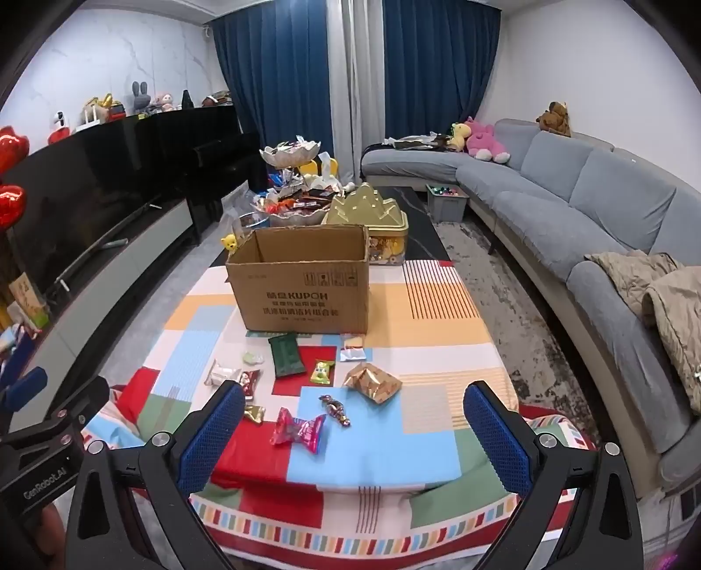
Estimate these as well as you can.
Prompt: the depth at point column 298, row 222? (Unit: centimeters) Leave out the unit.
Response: 70.2

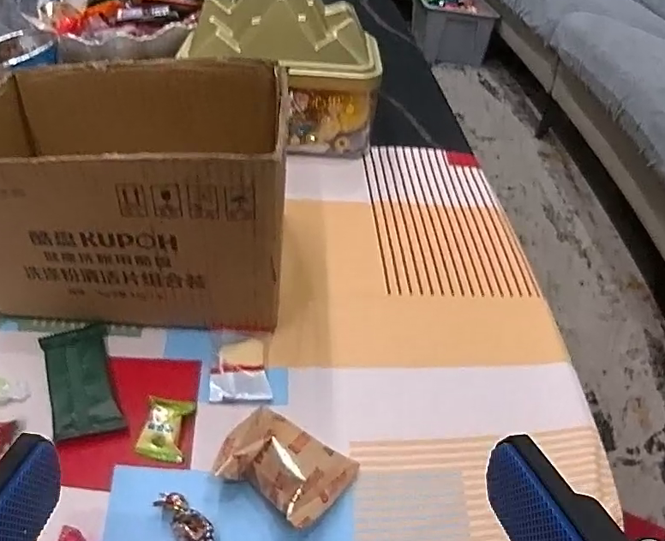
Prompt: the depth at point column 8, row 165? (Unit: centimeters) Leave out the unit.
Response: 27.1

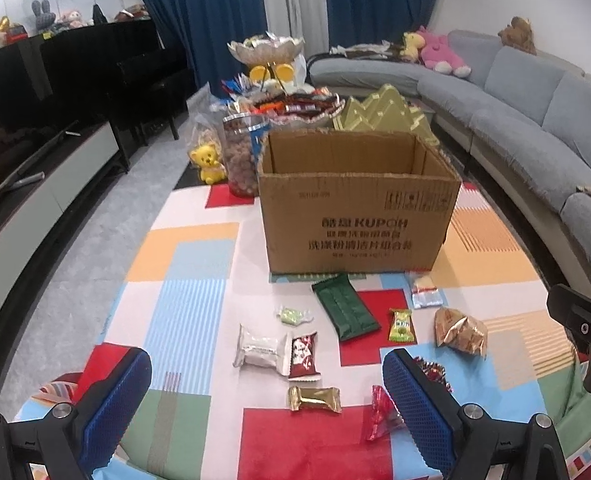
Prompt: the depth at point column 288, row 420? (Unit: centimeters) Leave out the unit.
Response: 25.4

